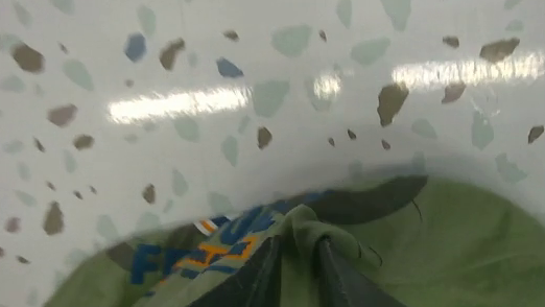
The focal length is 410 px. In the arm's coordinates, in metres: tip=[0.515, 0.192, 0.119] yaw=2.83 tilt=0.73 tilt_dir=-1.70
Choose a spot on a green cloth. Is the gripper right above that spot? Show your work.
Green cloth: at (458, 254)
Spot straight below the gripper: (304, 237)
Offset right in the image ≈ 0.073 m
Offset up in the image ≈ -0.023 m
Image right, in the arm's axes = (cos(yaw), sin(yaw)) = (cos(2.83), sin(2.83)) = (-0.952, 0.307)
Image up, in the arm's axes = (-sin(yaw), cos(yaw)) = (-0.307, -0.952)
Move = offset right × image right + offset up × image up = 0.073 × (-0.952, 0.307) + (-0.023) × (-0.307, -0.952) = (-0.062, 0.044) m
Target = tip + move = (0.515, 0.192) + (-0.062, 0.044) = (0.453, 0.236) m
Distance to move = √((-0.062)² + 0.044²) = 0.076 m
Lined up (within 0.02 m)? 0.076 ≥ 0.02, so no
